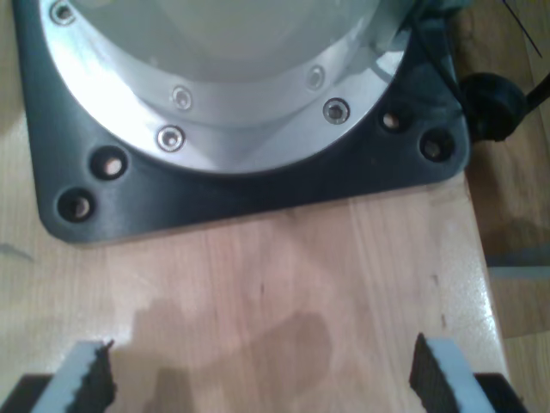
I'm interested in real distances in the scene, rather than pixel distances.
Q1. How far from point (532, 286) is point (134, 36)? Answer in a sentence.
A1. I get 988mm.

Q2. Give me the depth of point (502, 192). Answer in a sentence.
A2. It's about 1016mm away.

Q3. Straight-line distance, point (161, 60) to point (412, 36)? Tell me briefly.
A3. About 86mm, straight-line.

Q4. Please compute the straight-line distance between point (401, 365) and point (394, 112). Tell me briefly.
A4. Roughly 86mm in a straight line.

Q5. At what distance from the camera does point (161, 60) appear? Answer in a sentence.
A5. It's roughly 97mm from the lens.

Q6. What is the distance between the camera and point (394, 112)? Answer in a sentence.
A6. Its depth is about 168mm.

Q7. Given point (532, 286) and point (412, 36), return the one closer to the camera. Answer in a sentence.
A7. Point (412, 36) is in front.

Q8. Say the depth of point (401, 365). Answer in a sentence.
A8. It's roughly 181mm from the lens.

